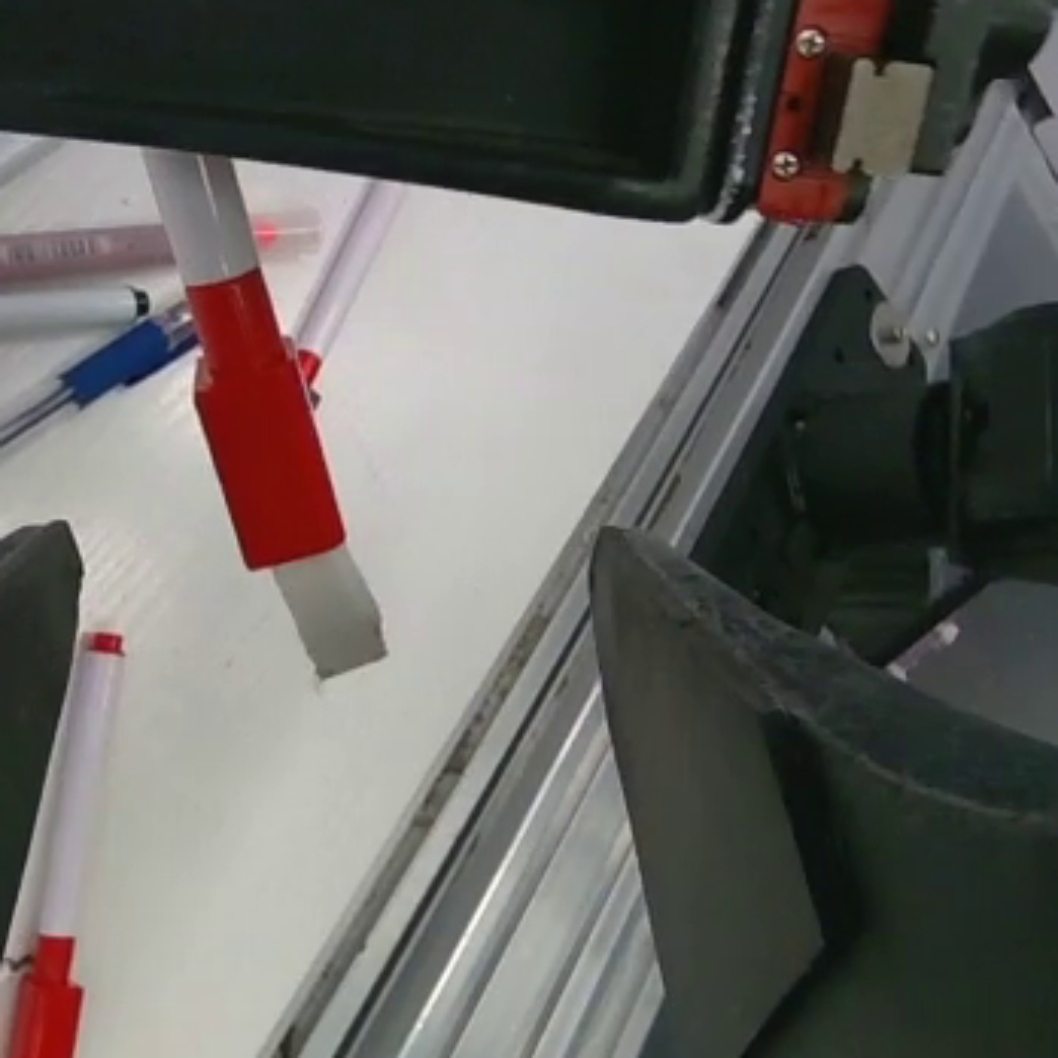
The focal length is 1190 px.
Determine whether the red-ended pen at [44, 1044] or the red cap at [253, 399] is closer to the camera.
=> The red cap
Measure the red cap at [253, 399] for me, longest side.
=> 3 centimeters
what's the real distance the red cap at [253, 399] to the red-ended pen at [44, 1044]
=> 21 centimeters
